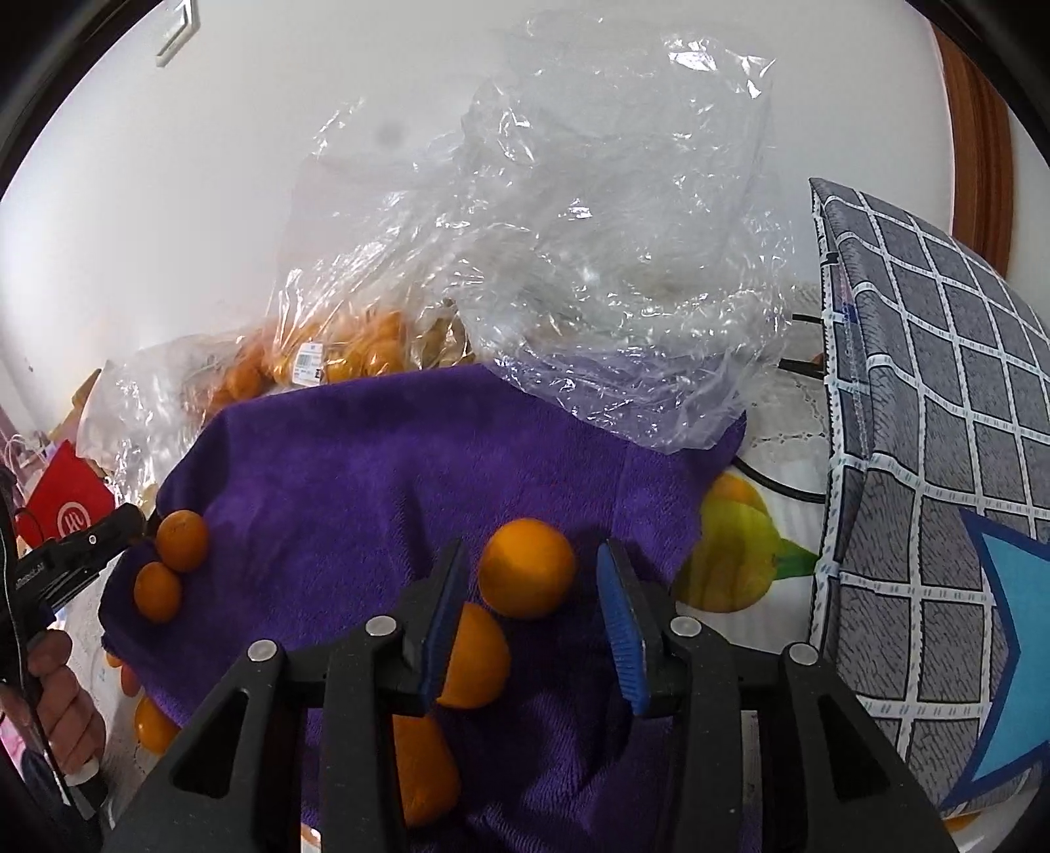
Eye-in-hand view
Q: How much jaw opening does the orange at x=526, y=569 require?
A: 0.029 m
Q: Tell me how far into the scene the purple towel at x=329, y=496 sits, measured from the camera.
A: 0.209 m
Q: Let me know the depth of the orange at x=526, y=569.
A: 0.115 m
